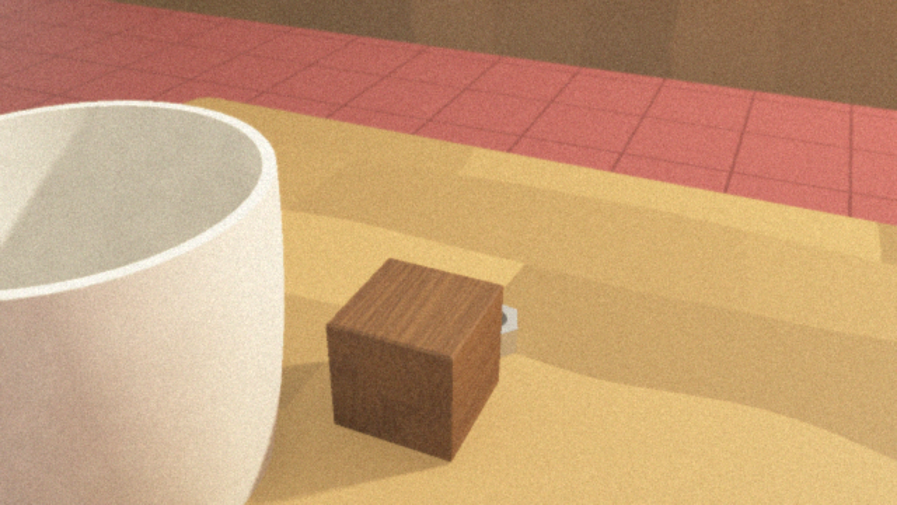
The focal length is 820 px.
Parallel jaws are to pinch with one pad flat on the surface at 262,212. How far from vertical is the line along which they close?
89 degrees.
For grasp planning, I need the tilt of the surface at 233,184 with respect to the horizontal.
87 degrees.
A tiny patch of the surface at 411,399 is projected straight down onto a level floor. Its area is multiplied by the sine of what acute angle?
0 degrees.
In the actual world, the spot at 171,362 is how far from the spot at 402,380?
7.2 cm.
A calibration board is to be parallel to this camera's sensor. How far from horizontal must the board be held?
58 degrees.
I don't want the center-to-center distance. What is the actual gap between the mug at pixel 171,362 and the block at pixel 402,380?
1.2 cm.
